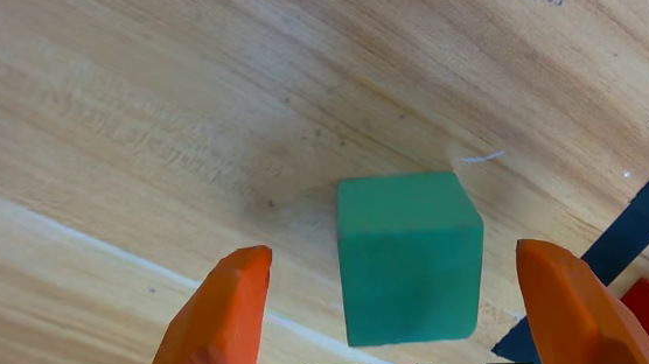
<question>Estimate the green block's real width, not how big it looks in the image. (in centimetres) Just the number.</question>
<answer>3.9</answer>
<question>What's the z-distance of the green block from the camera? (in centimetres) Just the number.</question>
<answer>12.5</answer>
